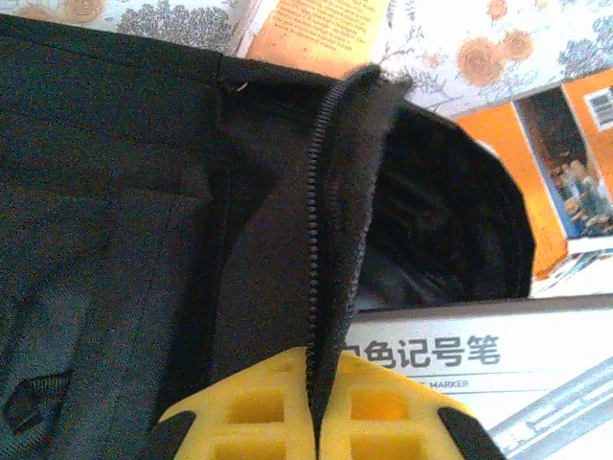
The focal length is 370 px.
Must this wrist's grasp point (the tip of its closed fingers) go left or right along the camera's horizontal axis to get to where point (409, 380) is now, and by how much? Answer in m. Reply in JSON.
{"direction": "right", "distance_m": 0.018}

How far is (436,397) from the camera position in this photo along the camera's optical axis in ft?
0.219

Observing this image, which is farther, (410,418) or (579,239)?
(579,239)

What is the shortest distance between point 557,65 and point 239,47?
0.286m

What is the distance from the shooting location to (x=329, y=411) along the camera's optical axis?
0.210ft

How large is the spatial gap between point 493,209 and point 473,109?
0.497 feet

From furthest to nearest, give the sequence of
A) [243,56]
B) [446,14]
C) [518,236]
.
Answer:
[446,14] → [243,56] → [518,236]

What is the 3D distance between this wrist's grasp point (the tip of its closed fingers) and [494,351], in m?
0.046

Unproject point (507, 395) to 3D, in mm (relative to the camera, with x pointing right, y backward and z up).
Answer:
(52, -97, -43)

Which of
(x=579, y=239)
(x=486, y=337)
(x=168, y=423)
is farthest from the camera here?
(x=579, y=239)

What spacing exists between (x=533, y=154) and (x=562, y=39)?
0.401 feet

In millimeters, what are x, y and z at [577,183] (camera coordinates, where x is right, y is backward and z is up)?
(229, -316, 40)

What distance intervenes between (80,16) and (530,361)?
0.368 meters

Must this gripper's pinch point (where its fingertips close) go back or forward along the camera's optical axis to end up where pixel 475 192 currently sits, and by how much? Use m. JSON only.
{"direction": "forward", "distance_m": 0.121}

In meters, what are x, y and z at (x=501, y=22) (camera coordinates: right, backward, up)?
(0.174, -0.335, 0.189)

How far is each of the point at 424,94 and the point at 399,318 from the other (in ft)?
0.899

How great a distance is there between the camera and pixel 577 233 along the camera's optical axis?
1.019 feet

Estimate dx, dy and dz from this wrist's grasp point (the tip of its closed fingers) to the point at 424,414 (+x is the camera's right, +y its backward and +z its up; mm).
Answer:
(17, 32, 4)

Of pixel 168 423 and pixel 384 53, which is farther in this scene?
pixel 384 53

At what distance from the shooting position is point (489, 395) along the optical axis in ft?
0.320

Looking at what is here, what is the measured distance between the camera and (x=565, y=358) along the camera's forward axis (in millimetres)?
94

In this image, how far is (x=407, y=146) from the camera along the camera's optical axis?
0.732 feet

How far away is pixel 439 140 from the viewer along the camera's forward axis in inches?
8.49

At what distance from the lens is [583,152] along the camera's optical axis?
32.0cm

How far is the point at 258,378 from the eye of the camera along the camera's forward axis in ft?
0.247

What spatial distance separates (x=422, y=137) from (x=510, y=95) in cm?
17.1

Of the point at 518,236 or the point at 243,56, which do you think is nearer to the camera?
the point at 518,236
